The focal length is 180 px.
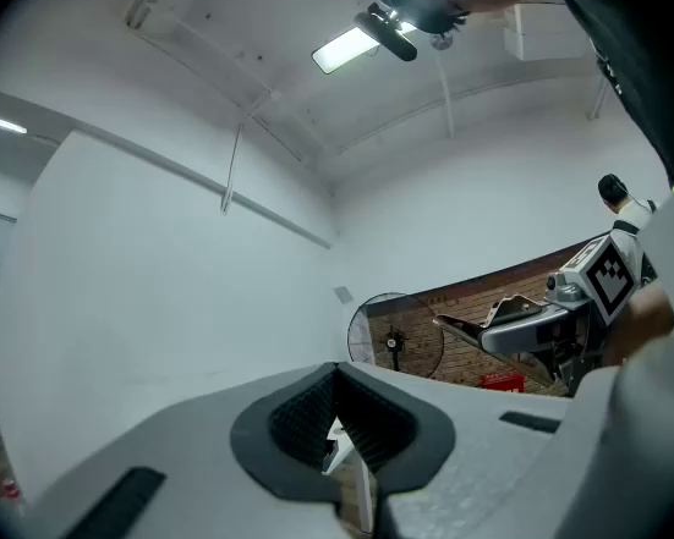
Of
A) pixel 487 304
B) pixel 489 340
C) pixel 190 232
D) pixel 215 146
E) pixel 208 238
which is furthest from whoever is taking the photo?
pixel 487 304

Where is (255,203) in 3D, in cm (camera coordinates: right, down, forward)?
(-60.0, -49.0, 125.0)

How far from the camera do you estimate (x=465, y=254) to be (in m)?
1.526

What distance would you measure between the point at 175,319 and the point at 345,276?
163.1cm

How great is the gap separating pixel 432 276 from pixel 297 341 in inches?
52.28

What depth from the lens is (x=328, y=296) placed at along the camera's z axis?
1834mm

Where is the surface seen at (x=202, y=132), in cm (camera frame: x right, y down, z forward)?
(-92.3, -96.1, 93.3)

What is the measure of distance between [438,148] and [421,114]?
1.496 ft

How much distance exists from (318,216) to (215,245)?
4.024 feet

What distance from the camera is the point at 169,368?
0.578 metres

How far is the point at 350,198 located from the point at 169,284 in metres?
2.118

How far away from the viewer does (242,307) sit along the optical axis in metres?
1.015

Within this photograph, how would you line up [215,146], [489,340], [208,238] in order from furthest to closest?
[215,146]
[208,238]
[489,340]

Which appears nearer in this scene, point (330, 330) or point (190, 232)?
point (190, 232)

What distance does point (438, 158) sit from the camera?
1.808m

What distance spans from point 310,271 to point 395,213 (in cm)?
113.7

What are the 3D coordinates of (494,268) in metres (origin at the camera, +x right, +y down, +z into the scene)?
(1.411, -0.017, 1.372)

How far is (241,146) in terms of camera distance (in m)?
1.246

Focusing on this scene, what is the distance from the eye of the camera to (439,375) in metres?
1.520

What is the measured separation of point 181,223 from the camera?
0.801m

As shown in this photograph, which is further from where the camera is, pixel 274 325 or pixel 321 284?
pixel 321 284

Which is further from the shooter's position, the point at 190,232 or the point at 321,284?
the point at 321,284

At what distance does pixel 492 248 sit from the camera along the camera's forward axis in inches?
55.41
